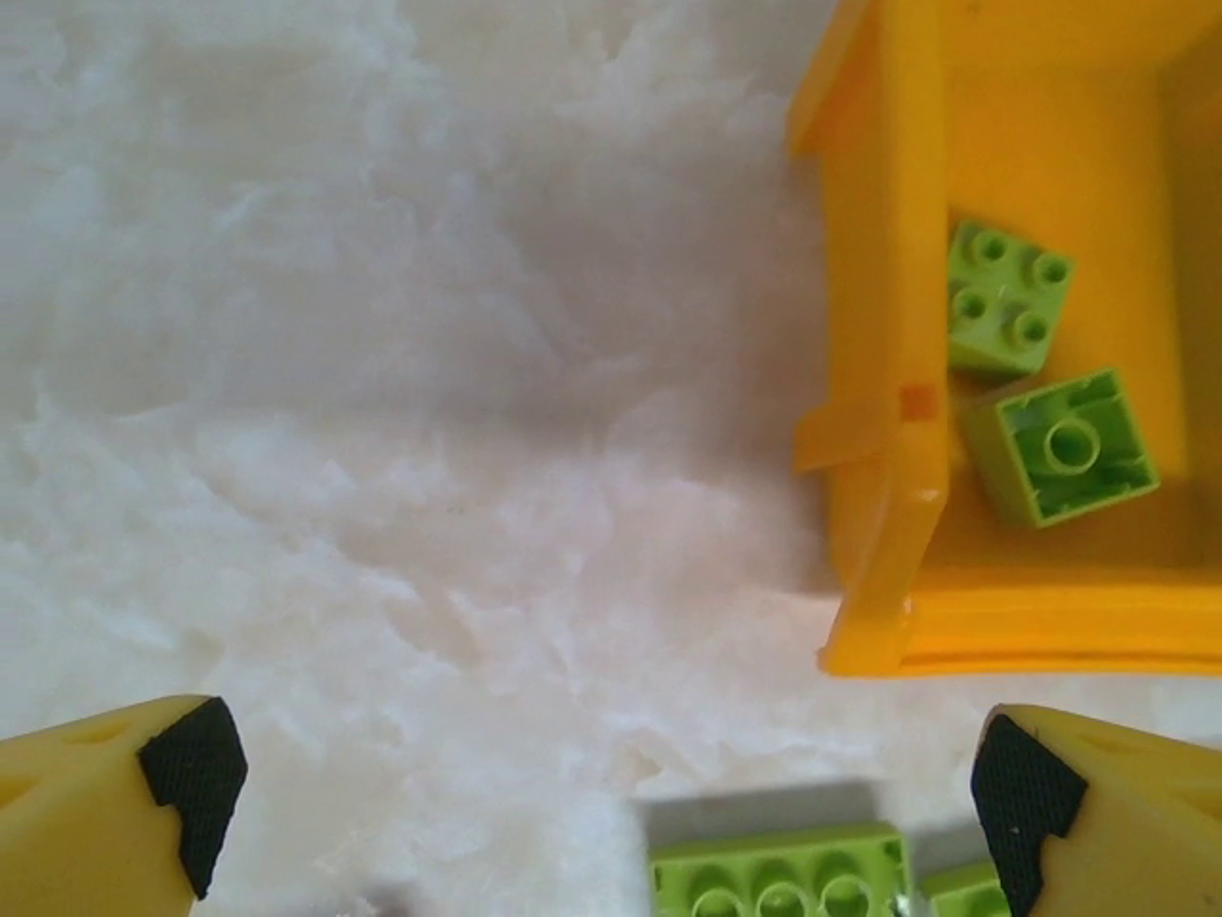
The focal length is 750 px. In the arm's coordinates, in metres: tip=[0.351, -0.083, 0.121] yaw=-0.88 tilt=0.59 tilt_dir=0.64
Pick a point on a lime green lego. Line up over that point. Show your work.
Lime green lego: pixel (825, 870)
Going straight down, the gripper lands at: (588, 645)
Gap right in the picture: about 0.060 m
Gap up in the picture: about -0.053 m
Picture right, in the arm's axes = (cos(yaw), sin(yaw)) = (cos(-0.88), sin(-0.88)) = (0.637, -0.771)
Picture up, in the arm's axes = (-sin(yaw), cos(yaw)) = (0.771, 0.637)
Move = gap right * picture right + gap up * picture up = 0.060 * (0.637, -0.771) + (-0.053) * (0.771, 0.637) = (-0.003, -0.080) m
Target = tip + move = (0.351, -0.083) + (-0.003, -0.080) = (0.348, -0.163) m
Length of the move = sqrt((-0.003)^2 + (-0.080)^2) = 0.080 m
Already lined up (within 0.02 m)? 0.080 >= 0.02, so no
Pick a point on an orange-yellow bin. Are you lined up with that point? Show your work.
Orange-yellow bin: pixel (1058, 123)
Going straight down, the gripper lands at: (588, 645)
Gap right in the picture: about 0.134 m
Gap up in the picture: about 0.149 m
Picture right, in the arm's axes = (cos(yaw), sin(yaw)) = (cos(-0.88), sin(-0.88)) = (0.637, -0.771)
Picture up, in the arm's axes = (-sin(yaw), cos(yaw)) = (0.771, 0.637)
Move = gap right * picture right + gap up * picture up = 0.134 * (0.637, -0.771) + 0.149 * (0.771, 0.637) = (0.200, -0.008) m
Target = tip + move = (0.351, -0.083) + (0.200, -0.008) = (0.551, -0.091) m
Length of the move = sqrt(0.200^2 + (-0.008)^2) = 0.200 m
Lined up (within 0.02 m)? 0.200 >= 0.02, so no
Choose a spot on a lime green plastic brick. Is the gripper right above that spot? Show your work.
Lime green plastic brick: pixel (1058, 453)
Going straight down, the gripper lands at: (588, 645)
Gap right in the picture: about 0.119 m
Gap up in the picture: about 0.051 m
Picture right, in the arm's axes = (cos(yaw), sin(yaw)) = (cos(-0.88), sin(-0.88)) = (0.637, -0.771)
Picture up, in the arm's axes = (-sin(yaw), cos(yaw)) = (0.771, 0.637)
Move = gap right * picture right + gap up * picture up = 0.119 * (0.637, -0.771) + 0.051 * (0.771, 0.637) = (0.115, -0.059) m
Target = tip + move = (0.351, -0.083) + (0.115, -0.059) = (0.466, -0.142) m
Length of the move = sqrt(0.115^2 + (-0.059)^2) = 0.129 m
Lined up (within 0.02 m)? 0.129 >= 0.02, so no
